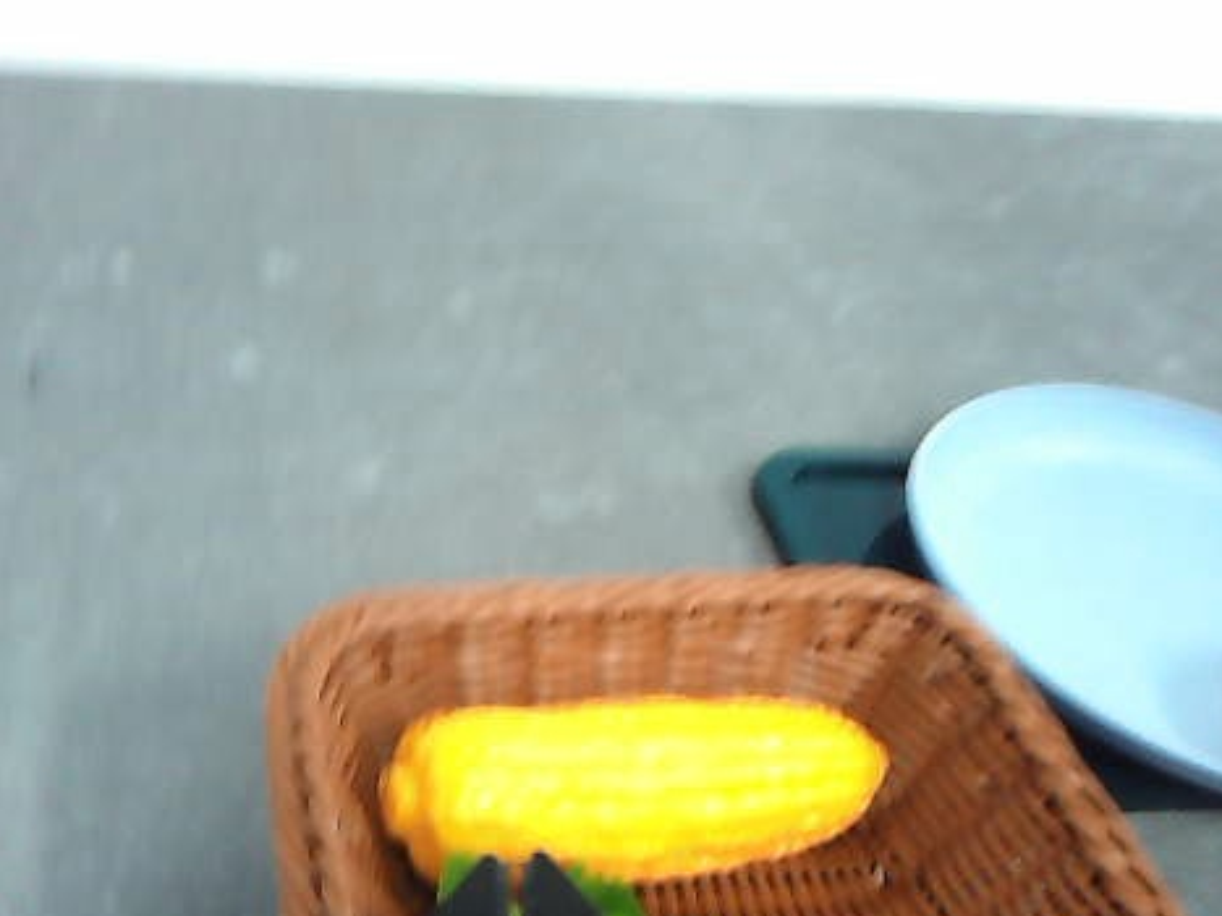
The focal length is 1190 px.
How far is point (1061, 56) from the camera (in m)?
0.783
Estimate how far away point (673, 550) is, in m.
0.437
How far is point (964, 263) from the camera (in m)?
0.628
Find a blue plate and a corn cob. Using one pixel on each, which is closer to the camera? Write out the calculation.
Blue plate: at (1139, 540), depth: about 47.0 cm
Corn cob: at (658, 783), depth: about 28.9 cm
Compare the depths: 28.9 < 47.0
Answer: corn cob
